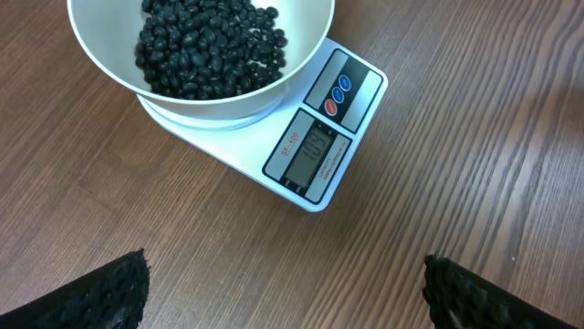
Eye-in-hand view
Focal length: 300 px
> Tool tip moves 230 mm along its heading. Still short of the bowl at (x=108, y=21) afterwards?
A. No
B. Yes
A.
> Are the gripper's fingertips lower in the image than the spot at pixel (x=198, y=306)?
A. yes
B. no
B.
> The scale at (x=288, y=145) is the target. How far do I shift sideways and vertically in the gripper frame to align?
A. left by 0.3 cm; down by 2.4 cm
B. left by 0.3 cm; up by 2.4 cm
A.
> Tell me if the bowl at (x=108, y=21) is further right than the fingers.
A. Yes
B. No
B.
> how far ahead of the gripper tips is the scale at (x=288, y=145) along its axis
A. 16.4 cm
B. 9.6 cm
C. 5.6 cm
A.
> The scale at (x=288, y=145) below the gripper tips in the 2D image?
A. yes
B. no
B.
